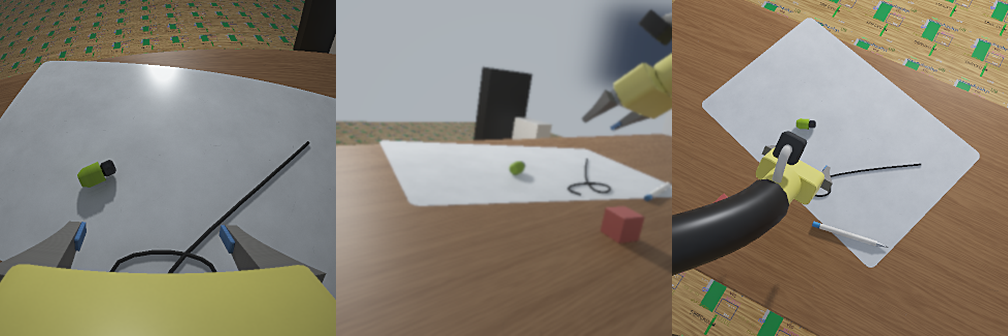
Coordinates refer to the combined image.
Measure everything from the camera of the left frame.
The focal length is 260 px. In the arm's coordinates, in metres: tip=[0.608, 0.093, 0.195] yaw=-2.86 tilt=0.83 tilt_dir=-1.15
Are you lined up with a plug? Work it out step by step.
Plug: at (96, 173)
Going straight down, the gripper lands at: (163, 265)
Offset right in the image ≈ -0.063 m
Offset up in the image ≈ 0.087 m
Image right, in the arm's axes = (cos(yaw), sin(yaw)) = (cos(-2.86), sin(-2.86)) = (-0.961, -0.278)
Image up, in the arm's axes = (-sin(yaw), cos(yaw)) = (0.278, -0.961)
Move = offset right × image right + offset up × image up = -0.063 × (-0.961, -0.278) + 0.087 × (0.278, -0.961) = (0.085, -0.066) m
Target = tip + move = (0.608, 0.093) + (0.085, -0.066) = (0.693, 0.027) m
Distance to move = √(0.085² + (-0.066)²) = 0.108 m
Lined up (within 0.02 m)? 0.108 ≥ 0.02, so no
